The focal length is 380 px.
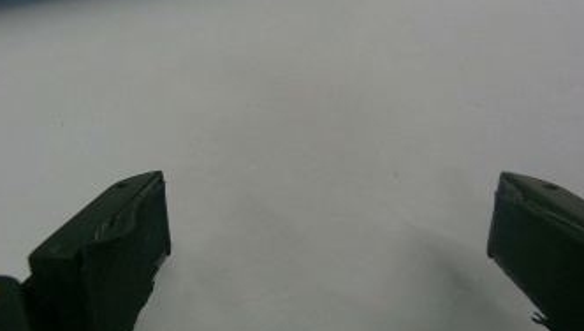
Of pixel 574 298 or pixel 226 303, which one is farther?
pixel 226 303

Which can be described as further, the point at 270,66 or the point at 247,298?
the point at 270,66

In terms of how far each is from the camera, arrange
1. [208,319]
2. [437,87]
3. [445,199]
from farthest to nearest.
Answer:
[437,87], [445,199], [208,319]

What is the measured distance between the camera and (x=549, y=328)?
0.241ft

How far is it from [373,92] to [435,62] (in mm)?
31

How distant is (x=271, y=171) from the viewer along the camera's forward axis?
124 millimetres

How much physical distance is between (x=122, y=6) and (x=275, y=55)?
0.07 m

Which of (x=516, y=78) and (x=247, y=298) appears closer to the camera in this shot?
(x=247, y=298)

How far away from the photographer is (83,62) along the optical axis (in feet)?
0.48

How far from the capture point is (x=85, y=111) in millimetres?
134

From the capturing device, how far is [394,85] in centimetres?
14.5

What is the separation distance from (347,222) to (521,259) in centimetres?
4.8

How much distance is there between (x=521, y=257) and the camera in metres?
0.08

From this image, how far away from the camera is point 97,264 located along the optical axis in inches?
2.44

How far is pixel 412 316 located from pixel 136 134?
0.10m

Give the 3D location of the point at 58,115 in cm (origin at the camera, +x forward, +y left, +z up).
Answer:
(13.3, 8.2, 1.8)

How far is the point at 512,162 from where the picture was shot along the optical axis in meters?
0.13

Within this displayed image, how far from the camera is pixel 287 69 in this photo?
0.484 ft

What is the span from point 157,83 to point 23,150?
4.9cm

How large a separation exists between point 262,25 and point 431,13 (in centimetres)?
7.4

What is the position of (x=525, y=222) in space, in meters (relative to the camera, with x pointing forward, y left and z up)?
(0.078, -0.048, -0.012)

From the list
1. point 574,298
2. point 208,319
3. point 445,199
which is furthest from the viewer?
point 445,199

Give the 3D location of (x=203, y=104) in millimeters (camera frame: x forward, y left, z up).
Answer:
(138, 32, 22)
